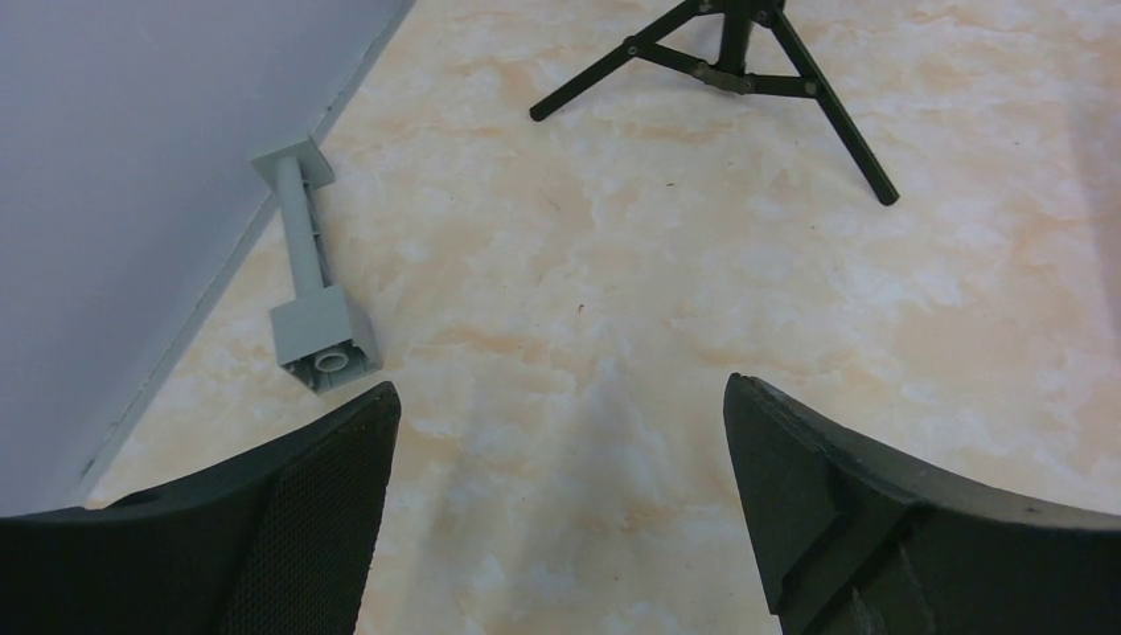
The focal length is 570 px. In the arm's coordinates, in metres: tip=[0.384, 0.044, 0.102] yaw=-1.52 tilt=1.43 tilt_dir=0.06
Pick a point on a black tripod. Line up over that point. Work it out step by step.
Black tripod: at (710, 76)
Where the gripper would land: (592, 484)
Offset right in the picture: about 0.069 m
Offset up in the picture: about 0.207 m
Picture right, in the arm's axes = (cos(yaw), sin(yaw)) = (cos(-1.52), sin(-1.52)) = (0.051, -0.999)
Picture up, in the arm's axes = (-sin(yaw), cos(yaw)) = (0.999, 0.051)
Move = offset right * picture right + offset up * picture up = 0.069 * (0.051, -0.999) + 0.207 * (0.999, 0.051) = (0.210, -0.058) m
Goal = tip + move = (0.384, 0.044) + (0.210, -0.058) = (0.594, -0.014) m
Length of the move = sqrt(0.210^2 + (-0.058)^2) = 0.218 m
Already lined up (within 0.02 m)? 0.218 >= 0.02, so no
